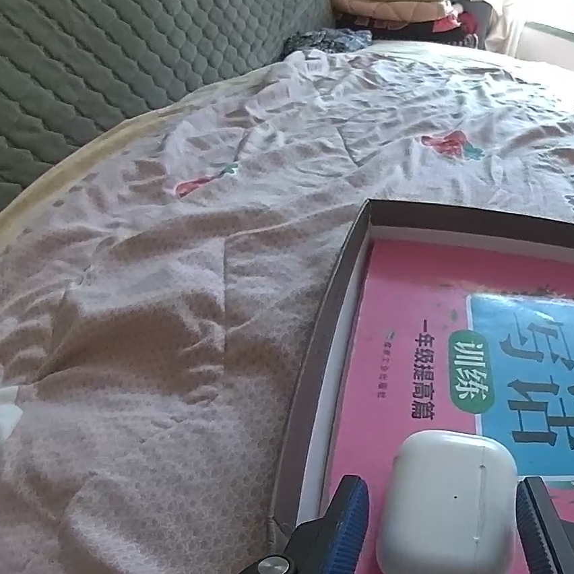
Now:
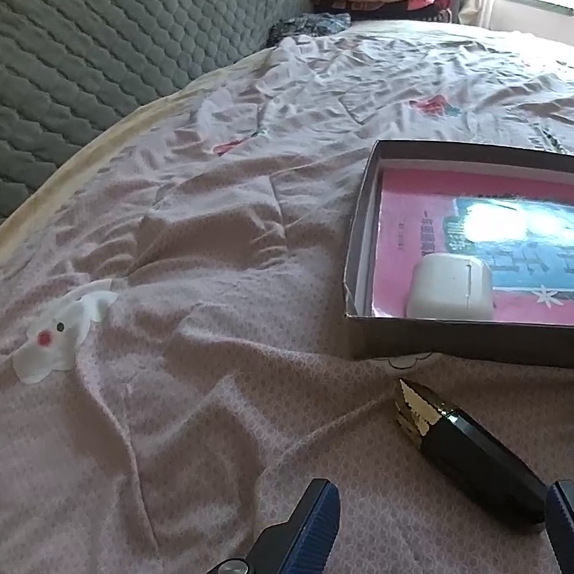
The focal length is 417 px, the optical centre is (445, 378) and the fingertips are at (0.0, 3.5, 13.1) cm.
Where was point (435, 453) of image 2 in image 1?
out of view
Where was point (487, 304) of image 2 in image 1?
[507, 555]
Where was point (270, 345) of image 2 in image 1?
[178, 568]
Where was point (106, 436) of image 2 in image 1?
out of view
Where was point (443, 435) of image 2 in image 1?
out of view
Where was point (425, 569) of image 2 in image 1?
out of view
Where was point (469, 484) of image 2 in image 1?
out of view
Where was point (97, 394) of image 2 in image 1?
out of view
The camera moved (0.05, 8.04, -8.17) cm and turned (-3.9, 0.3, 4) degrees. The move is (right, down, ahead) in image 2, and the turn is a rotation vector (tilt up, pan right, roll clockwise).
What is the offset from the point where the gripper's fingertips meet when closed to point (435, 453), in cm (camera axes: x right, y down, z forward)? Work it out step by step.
Match in image 1: out of view, so can't triangulate
Depth by eye ≈ 16.8 cm
Right of the camera = (x - centre x) * depth / focal length = (435 - 445) * 16.8 / 417 = -0.4 cm
Down from the camera = (y - centre y) * depth / focal length = (453 - 378) * 16.8 / 417 = 3.0 cm
From the fingertips = (right, down, depth) - fingertips = (-0.4, 3.0, 16.8) - (0.0, 3.5, 13.1) = (-0.4, -0.5, 3.7) cm
Would the fingertips close on that exact spot? no
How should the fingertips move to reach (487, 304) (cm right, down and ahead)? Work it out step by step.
Match in image 1: (507, 555)
Lens distortion: large, but it has little effect on this depth
Corrected for the turn = (507, 555) rotated by (3.9, -0.3, -4) degrees = (514, 518)
Disparity in y = 518 - 304 = 214 px
Pixels from centre = 518 - 378 = 140 px
Depth = (focal length * move down - pixels from centre * move ahead) / disparity = (417 * 8.04 - 140 * (-8.17)) / 214 = (3352.68 - (-1143.8)) / 214 = 4496.48 / 214 = 21.0 cm
Right of the camera = (x - centre x) * depth / focal length = (487 - 445) * 21.0 / 417 = 2.1 cm
Down from the camera = (y - centre y) * depth / focal length = (304 - 378) * 21.0 / 417 = -3.7 cm
From the fingertips = (right, down, depth) - fingertips = (2.1, -3.7, 21.0) - (0.0, 3.5, 13.1) = (2.1, -7.2, 7.9) cm
Would the fingertips close on that exact spot? no
